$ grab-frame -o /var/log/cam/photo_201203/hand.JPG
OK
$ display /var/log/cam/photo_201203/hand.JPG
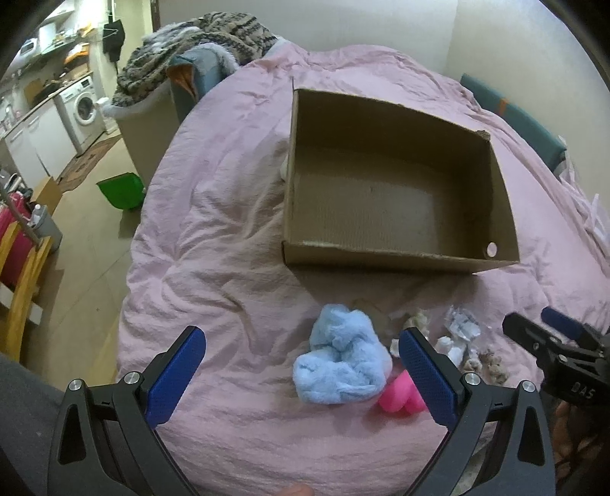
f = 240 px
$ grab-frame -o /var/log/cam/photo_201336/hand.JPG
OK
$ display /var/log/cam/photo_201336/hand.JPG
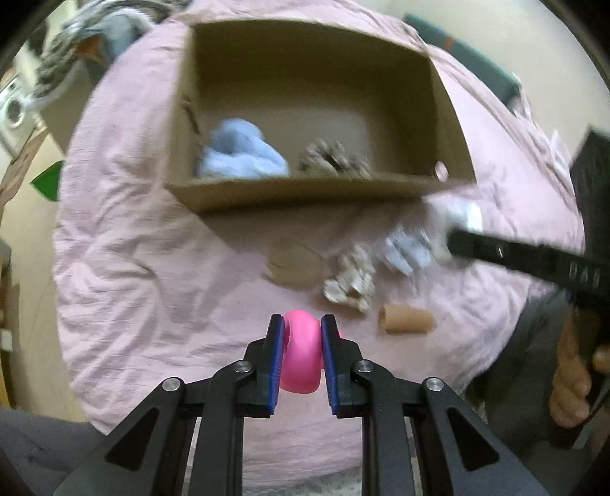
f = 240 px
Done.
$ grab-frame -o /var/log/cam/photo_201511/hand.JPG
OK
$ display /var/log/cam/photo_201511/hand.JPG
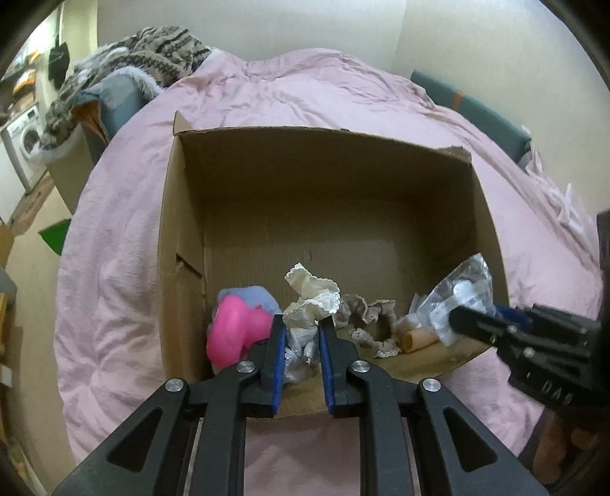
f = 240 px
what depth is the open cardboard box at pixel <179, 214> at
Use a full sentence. Along the camera's viewing axis, the open cardboard box at pixel <179, 214> is 14.6 cm out.
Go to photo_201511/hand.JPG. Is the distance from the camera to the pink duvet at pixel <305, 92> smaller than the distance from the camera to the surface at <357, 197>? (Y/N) N.
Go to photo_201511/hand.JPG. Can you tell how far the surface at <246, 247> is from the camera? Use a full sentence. The estimated depth of the surface at <246, 247> from the camera is 22.7 cm.
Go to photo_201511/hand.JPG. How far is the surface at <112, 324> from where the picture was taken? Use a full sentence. The distance from the camera to the surface at <112, 324> is 18.9 cm.
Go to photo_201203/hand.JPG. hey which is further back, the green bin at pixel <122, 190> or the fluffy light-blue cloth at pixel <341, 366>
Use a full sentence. Given the green bin at pixel <122, 190> and the fluffy light-blue cloth at pixel <341, 366>, the farther one from the lens is the green bin.
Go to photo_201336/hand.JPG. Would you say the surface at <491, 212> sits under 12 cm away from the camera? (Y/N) N.
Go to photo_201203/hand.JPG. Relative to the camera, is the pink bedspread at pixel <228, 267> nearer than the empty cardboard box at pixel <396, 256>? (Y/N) N.
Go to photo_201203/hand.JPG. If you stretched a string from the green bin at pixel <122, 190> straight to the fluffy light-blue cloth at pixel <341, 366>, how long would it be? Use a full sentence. The Euclidean distance from the green bin at pixel <122, 190> to the fluffy light-blue cloth at pixel <341, 366> measures 116.3 cm.
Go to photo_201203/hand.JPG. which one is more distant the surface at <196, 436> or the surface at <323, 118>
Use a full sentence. Of the surface at <196, 436> and the surface at <323, 118>, the more distant from the viewpoint is the surface at <323, 118>.
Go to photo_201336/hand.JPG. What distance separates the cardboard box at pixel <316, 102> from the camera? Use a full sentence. Measured from the camera, the cardboard box at pixel <316, 102> is 25.1 cm away.
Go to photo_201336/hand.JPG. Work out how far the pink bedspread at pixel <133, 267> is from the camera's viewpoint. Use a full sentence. The camera sees the pink bedspread at pixel <133, 267> at a depth of 18.1 cm.
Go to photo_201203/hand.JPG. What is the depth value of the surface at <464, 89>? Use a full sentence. The surface at <464, 89> has a depth from the camera of 85.5 cm.
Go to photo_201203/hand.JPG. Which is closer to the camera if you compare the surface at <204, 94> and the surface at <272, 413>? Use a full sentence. The nearer to the camera, of the surface at <204, 94> and the surface at <272, 413>, is the surface at <272, 413>.
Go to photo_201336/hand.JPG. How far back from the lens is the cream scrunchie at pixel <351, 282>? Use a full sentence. The cream scrunchie at pixel <351, 282> lies at roughly 18.6 cm from the camera.
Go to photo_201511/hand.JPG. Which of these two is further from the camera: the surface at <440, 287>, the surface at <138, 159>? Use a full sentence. As for the surface at <440, 287> and the surface at <138, 159>, the farther away is the surface at <138, 159>.
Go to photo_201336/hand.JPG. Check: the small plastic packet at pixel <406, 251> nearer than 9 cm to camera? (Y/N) N.
